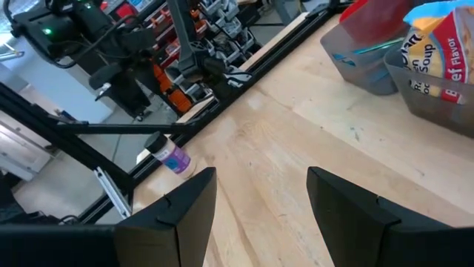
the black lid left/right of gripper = left
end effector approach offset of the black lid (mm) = 345
